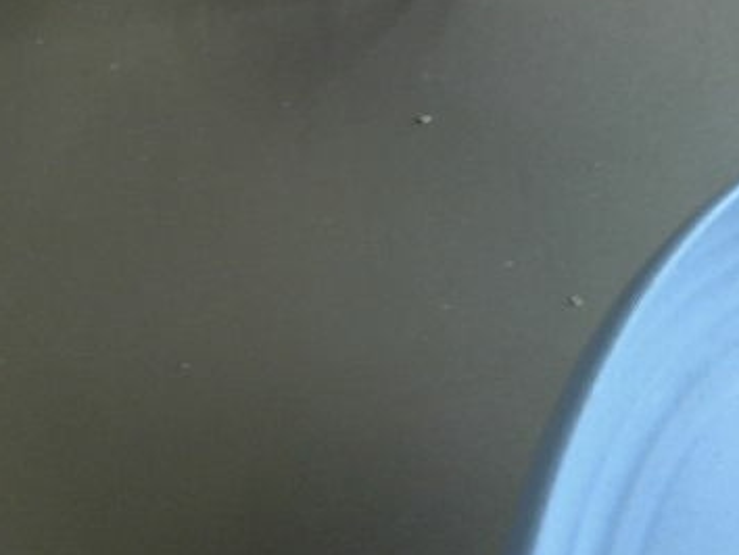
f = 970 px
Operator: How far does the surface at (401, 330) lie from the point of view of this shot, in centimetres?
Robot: 26.7
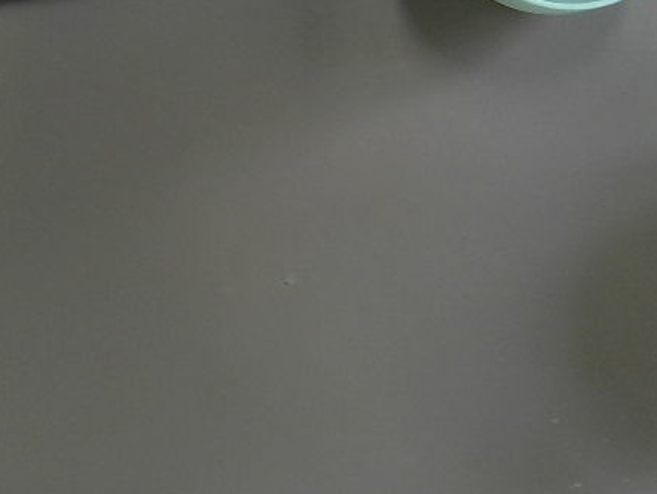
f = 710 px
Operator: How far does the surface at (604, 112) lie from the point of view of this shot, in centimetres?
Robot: 41.5
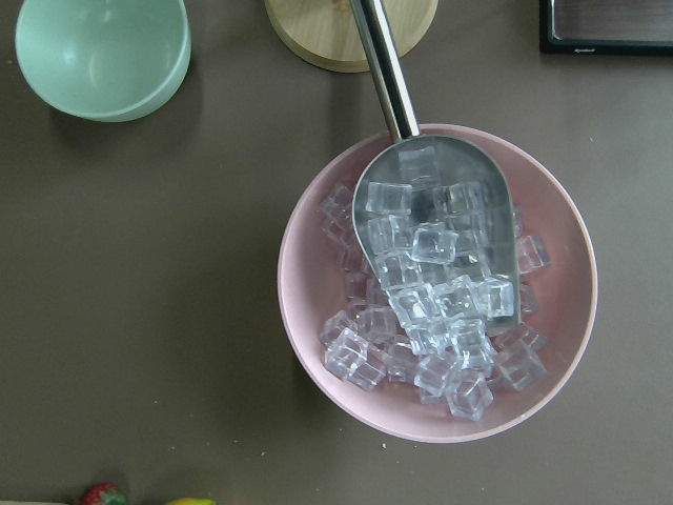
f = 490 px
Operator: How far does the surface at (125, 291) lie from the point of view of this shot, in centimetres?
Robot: 41.1
